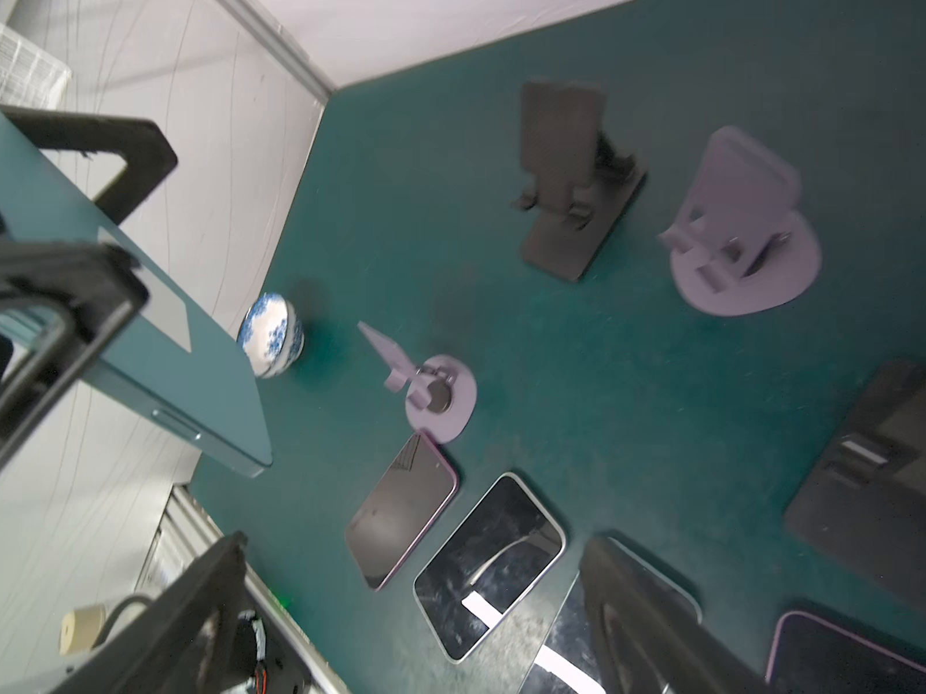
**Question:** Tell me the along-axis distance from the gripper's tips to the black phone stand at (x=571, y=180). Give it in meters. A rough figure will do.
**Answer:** About 0.26 meters.

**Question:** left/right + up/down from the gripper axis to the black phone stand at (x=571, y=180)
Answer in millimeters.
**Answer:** 129 millimeters right, 51 millimeters up.

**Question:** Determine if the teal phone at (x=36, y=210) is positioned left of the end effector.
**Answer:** Yep.

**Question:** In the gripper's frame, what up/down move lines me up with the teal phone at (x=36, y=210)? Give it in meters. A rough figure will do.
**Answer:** 0.07 meters up.

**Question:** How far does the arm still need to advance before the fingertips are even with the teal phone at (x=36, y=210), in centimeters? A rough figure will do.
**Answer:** About 4 centimeters.

